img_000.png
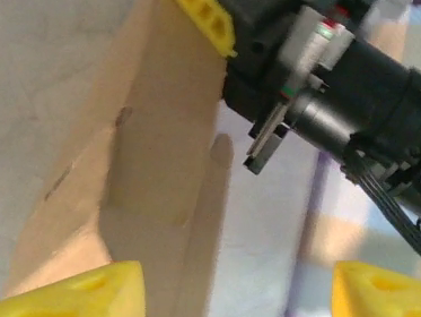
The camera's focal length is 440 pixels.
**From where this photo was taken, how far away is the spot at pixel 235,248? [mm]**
587 mm

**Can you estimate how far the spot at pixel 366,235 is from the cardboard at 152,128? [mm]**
630 mm

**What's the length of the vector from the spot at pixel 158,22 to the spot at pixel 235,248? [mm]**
427 mm

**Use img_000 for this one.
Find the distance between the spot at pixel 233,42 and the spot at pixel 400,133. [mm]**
82 mm

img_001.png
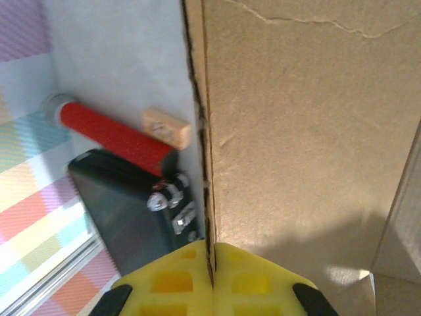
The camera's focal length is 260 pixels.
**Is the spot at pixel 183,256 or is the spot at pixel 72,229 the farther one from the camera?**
The spot at pixel 72,229

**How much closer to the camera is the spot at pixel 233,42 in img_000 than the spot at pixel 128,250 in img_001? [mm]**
227 mm

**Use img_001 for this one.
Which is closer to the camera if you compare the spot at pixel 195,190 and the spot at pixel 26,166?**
The spot at pixel 195,190

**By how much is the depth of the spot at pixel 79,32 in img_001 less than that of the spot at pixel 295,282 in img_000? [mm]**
477 mm

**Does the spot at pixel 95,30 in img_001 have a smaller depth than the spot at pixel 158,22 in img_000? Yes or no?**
No

